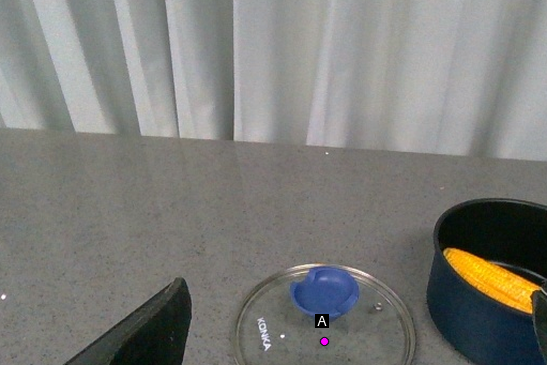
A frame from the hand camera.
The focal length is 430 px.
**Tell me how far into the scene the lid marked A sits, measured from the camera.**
39.0 cm

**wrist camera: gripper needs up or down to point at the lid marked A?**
Down

